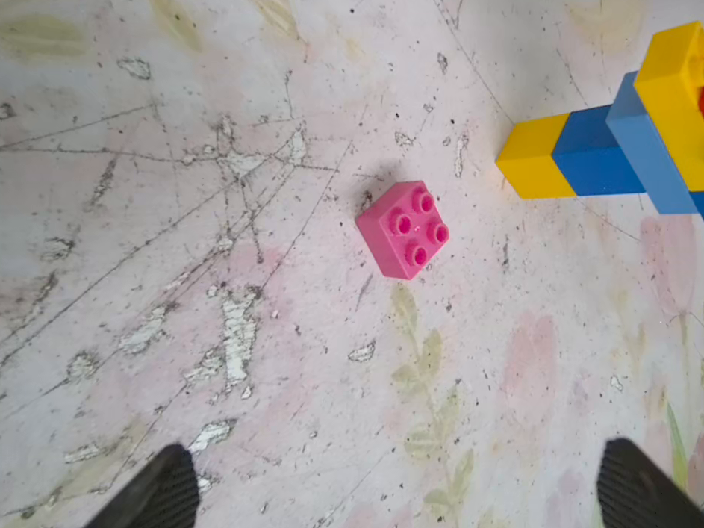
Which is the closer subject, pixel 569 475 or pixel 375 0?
pixel 375 0

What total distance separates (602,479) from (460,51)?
22.4 cm

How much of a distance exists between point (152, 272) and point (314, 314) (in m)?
0.068

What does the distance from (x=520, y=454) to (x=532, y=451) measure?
0.011 m

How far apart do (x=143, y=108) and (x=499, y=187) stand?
0.194 m

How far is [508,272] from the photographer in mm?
296

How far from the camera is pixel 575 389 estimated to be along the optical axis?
338 mm

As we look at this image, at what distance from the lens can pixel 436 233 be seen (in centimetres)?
23.0

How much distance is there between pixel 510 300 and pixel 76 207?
0.741 ft

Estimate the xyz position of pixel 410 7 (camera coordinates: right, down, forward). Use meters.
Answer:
(0.031, -0.124, 0.243)

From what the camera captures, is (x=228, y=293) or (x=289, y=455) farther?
(x=289, y=455)

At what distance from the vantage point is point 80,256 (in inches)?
6.93

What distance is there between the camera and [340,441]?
23.7 cm

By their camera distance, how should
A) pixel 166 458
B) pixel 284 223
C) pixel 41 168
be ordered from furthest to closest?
1. pixel 284 223
2. pixel 41 168
3. pixel 166 458

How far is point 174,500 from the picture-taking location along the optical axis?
97mm

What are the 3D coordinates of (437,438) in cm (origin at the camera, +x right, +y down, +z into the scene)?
(4.6, 8.2, 27.0)

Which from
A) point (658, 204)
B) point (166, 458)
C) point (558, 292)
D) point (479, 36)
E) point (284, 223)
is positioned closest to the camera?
point (166, 458)

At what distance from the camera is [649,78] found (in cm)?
19.0

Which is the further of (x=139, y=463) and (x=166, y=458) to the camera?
(x=139, y=463)

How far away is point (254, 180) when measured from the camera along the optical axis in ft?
0.676

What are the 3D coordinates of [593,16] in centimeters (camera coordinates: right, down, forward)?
(17.9, -17.1, 33.7)

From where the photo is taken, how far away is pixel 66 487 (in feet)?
0.594

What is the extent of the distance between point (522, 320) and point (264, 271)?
0.561ft
